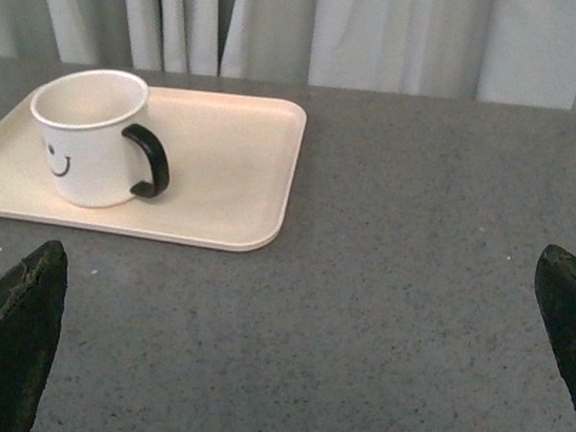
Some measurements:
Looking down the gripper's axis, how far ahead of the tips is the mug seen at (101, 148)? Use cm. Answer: 29.7
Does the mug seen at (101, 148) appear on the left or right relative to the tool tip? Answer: left
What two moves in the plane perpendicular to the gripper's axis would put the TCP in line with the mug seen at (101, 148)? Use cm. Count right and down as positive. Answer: [-12.7, 16.0]
